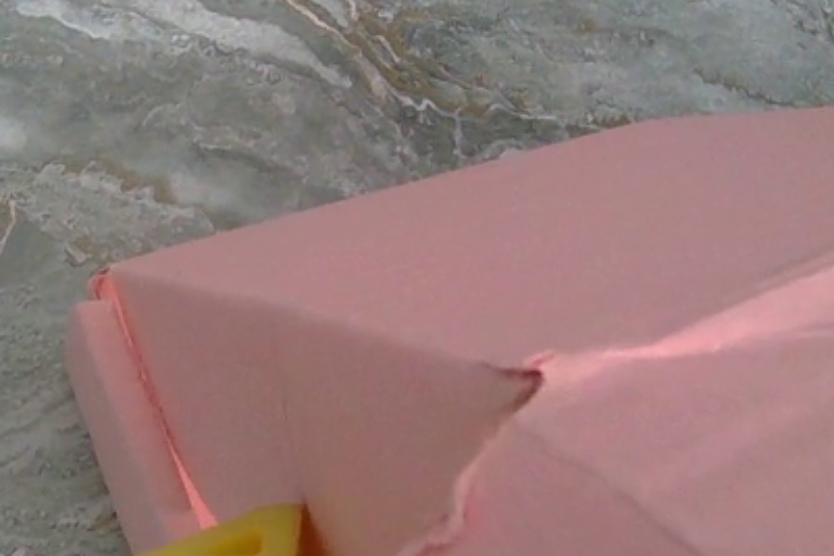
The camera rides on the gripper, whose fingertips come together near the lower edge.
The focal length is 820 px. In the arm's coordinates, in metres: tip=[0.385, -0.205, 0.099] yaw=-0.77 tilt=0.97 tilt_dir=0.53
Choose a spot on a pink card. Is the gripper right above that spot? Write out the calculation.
Pink card: at (645, 371)
Spot straight below the gripper: (333, 554)
Error right in the picture: about 0.008 m
Error up in the picture: about 0.008 m
Picture right, in the arm's axes = (cos(yaw), sin(yaw)) = (cos(-0.77), sin(-0.77)) = (0.718, -0.696)
Picture up, in the arm's axes = (-sin(yaw), cos(yaw)) = (0.696, 0.718)
Move = error right * picture right + error up * picture up = 0.008 * (0.718, -0.696) + 0.008 * (0.696, 0.718) = (0.011, 0.000) m
New position = tip + move = (0.385, -0.205) + (0.011, 0.000) = (0.396, -0.205) m
Distance to move = sqrt(0.011^2 + 0.000^2) = 0.011 m
Lined up (within 0.02 m)? 0.011 < 0.02, so yes
